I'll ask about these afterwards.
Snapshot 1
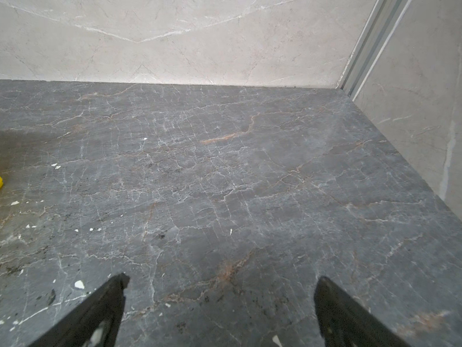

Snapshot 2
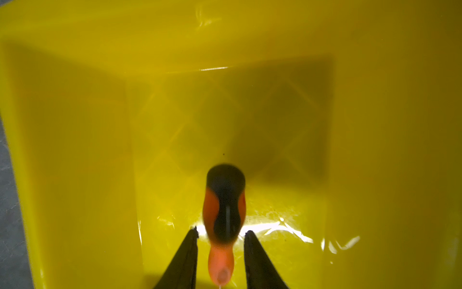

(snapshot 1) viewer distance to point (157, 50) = 14.2 inches.
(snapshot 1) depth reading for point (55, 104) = 12.2 inches.
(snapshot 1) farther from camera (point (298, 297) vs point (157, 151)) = Point (157, 151).
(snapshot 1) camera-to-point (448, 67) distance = 11.0 inches.
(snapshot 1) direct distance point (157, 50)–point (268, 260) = 15.1 inches.
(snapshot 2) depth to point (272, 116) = 4.5 inches.
